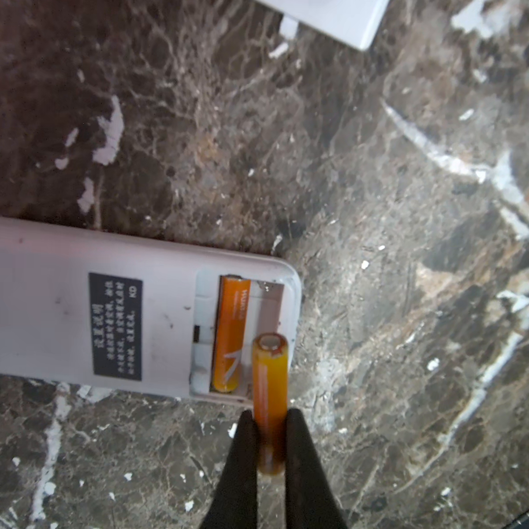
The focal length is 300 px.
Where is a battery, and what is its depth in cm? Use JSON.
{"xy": [270, 349], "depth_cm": 7.9}
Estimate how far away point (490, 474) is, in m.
0.14
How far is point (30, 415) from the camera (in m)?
0.14
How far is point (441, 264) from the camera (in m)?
0.11
